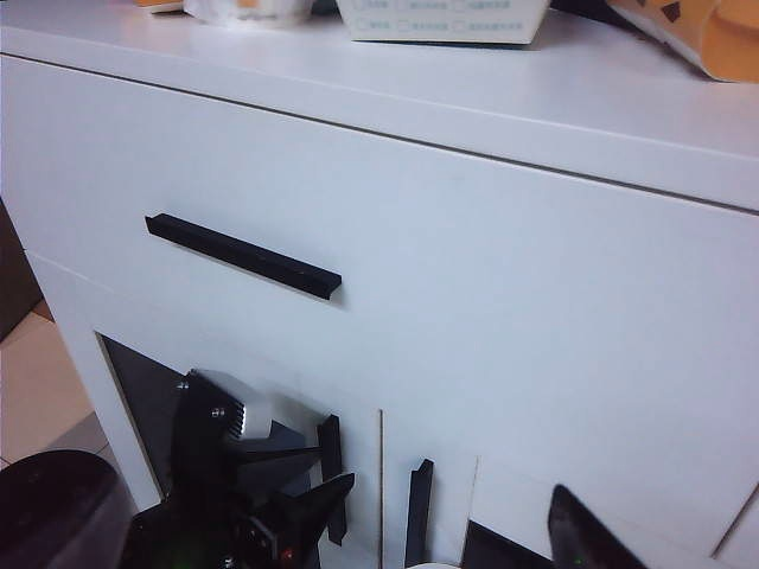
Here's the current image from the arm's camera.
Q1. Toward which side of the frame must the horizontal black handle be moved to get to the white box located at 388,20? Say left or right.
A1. Right

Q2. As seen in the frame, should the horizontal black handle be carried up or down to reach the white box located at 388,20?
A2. Up

